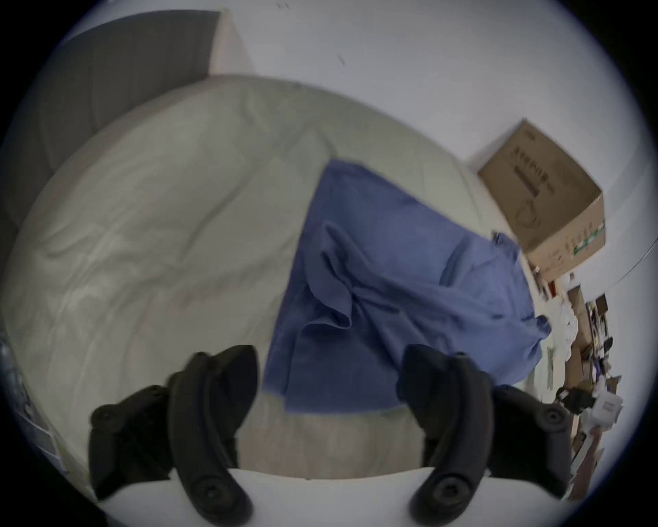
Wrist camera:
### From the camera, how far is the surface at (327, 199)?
0.237 metres

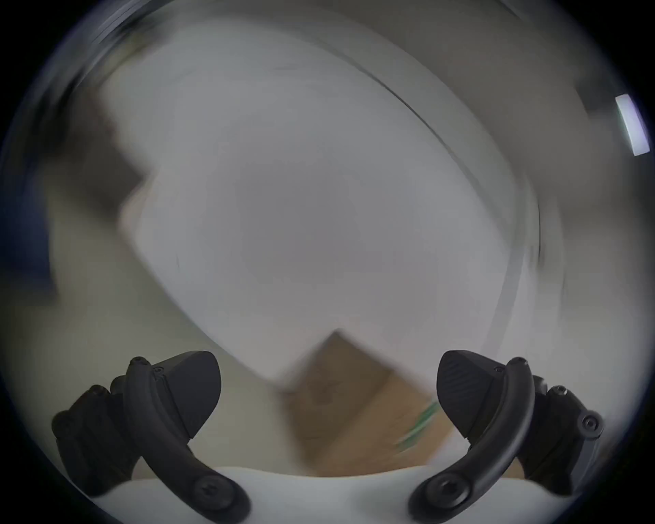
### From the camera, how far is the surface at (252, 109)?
1.089 metres

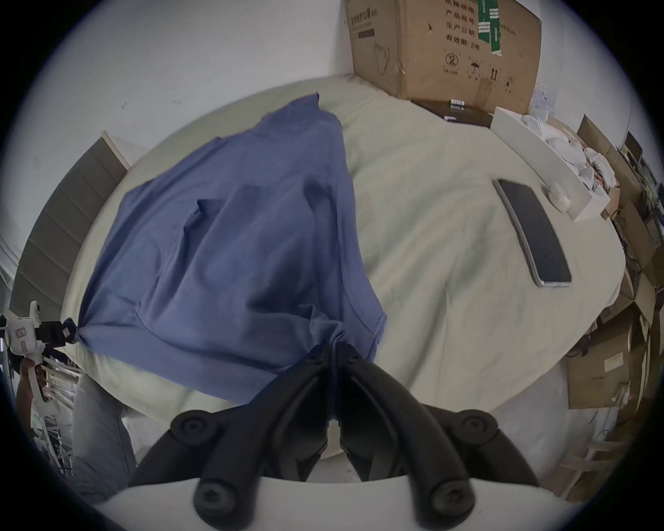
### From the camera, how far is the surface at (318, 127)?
0.263 metres

